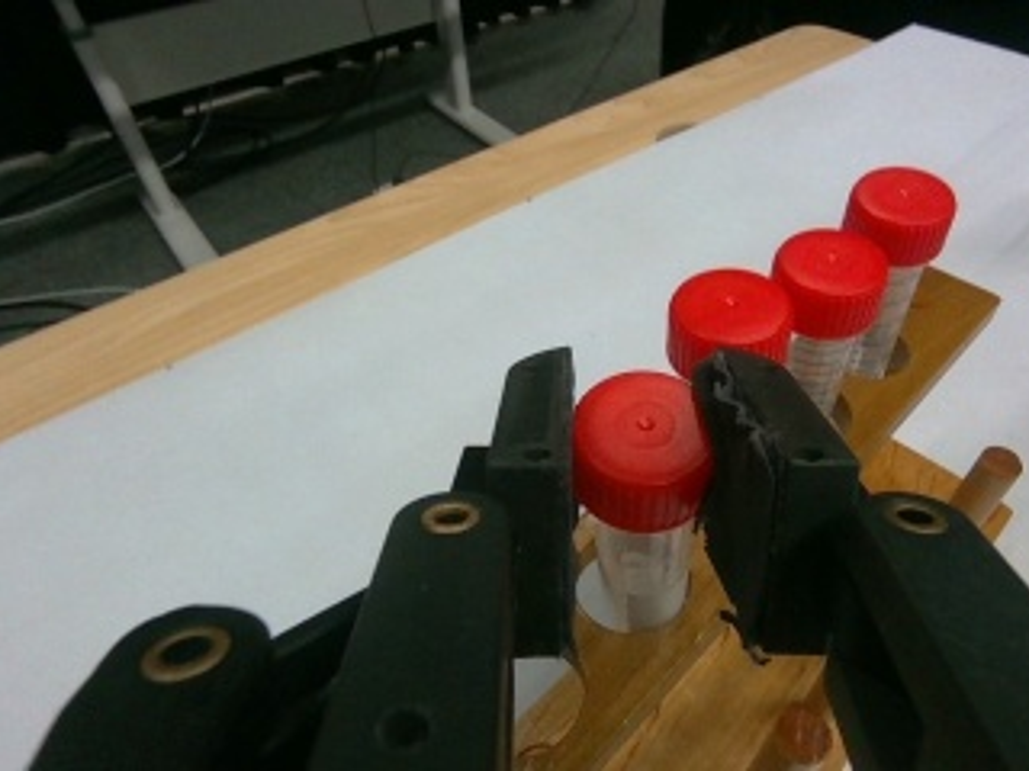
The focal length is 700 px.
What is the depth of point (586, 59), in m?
2.103
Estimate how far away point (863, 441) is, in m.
0.156
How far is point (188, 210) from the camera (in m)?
1.546
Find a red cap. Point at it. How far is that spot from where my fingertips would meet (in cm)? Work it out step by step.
Where the fingertips would meet: pixel (635, 433), depth ~ 11.4 cm
Red cap: pixel (644, 457), depth ~ 8.1 cm
Forward = object depth - fingertip depth = 8.1 - 11.4 = -3.3 cm
Right of the fingertips ~ -0.2 cm
Down from the fingertips ~ 0.1 cm
Total distance = sqrt(forward**2 + right**2 + down**2) = sqrt((-3.3)**2 + (-0.2)**2 + 0.1**2) = 3.3 cm
